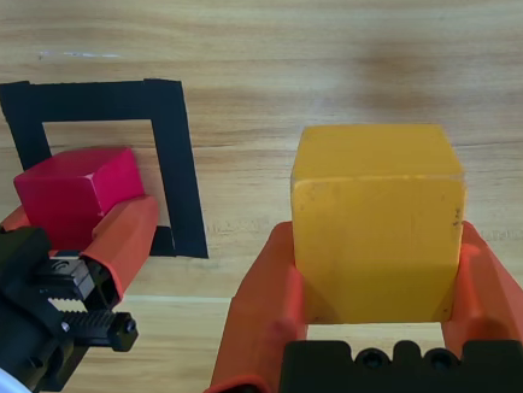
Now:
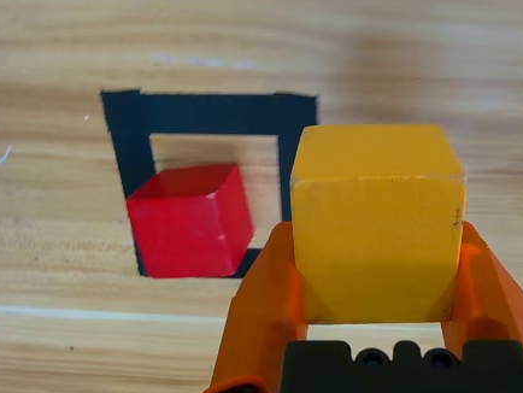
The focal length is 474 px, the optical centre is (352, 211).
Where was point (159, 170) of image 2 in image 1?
[54, 154]
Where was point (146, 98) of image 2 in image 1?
[35, 88]
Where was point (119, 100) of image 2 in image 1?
[12, 91]
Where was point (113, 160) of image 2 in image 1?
[14, 147]
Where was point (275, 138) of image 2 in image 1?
[149, 121]
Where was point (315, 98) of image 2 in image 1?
[181, 81]
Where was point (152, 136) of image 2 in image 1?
[44, 124]
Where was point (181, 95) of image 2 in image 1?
[65, 85]
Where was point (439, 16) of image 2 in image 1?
[277, 2]
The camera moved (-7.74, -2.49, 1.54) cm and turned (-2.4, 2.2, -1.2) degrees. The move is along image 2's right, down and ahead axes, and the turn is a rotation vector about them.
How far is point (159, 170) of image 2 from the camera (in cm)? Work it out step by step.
In image 1: (54, 154)
Lens distortion: small
Corrected for the turn = (54, 154) rotated by (2.4, -2.2, 1.2) degrees = (27, 125)
Parallax in x = 27 - 159 = -132 px
Pixels from centre = 27 - 352 = -325 px
Depth = (focal length · move right - pixels from centre · move ahead) / parallax = (474 · (-7.74) - (-325) · 1.54) / (-132) = (-3668.76 - (-500.5)) / (-132) = -3168.26 / (-132) = 24.0 cm
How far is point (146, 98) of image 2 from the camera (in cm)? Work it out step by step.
In image 1: (35, 88)
Lens distortion: small
Corrected for the turn = (35, 88) rotated by (2.4, -2.2, 1.2) degrees = (7, 56)
Parallax in x = 7 - 146 = -139 px
Pixels from centre = 7 - 352 = -345 px
Depth = (focal length · move right - pixels from centre · move ahead) / parallax = (474 · (-7.74) - (-345) · 1.54) / (-139) = (-3668.76 - (-531.3)) / (-139) = -3137.46 / (-139) = 22.6 cm
